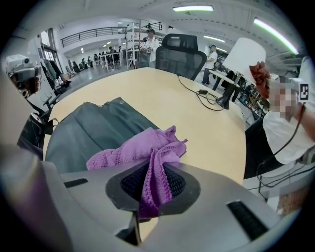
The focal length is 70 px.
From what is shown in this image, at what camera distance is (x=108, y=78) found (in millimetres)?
504

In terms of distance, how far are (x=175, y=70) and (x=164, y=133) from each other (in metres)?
0.78

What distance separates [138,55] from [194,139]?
6.875 ft

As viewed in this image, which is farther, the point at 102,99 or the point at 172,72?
the point at 172,72

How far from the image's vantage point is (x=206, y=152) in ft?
0.59

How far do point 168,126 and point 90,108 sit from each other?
280 mm

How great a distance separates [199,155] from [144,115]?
0.659 ft

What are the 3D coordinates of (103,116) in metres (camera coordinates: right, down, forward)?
(-0.159, -0.023, 0.197)

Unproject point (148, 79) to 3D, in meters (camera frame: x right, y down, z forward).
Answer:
(-0.052, -0.304, 0.466)

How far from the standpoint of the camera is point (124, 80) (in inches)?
17.62

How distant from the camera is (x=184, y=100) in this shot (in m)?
0.33

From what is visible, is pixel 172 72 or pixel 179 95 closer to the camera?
pixel 179 95

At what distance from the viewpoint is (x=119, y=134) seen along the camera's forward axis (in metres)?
0.17

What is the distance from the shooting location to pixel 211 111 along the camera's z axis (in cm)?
29.8

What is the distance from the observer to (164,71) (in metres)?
0.65

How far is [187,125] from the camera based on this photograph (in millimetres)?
235

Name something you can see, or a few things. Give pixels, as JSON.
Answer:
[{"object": "cloth", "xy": [132, 150]}]

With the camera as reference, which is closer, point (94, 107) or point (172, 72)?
point (94, 107)
